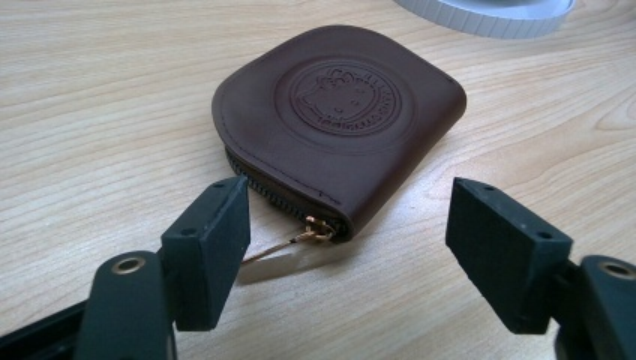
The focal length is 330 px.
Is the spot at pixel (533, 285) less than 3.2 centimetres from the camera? nope
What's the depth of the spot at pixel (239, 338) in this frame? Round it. approximately 11 centimetres
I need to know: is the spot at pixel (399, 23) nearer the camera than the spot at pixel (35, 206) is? nope
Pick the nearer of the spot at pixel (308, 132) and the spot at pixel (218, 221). the spot at pixel (218, 221)
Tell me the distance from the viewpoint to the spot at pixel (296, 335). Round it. approximately 11 centimetres
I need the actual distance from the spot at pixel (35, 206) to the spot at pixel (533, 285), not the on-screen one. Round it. approximately 17 centimetres
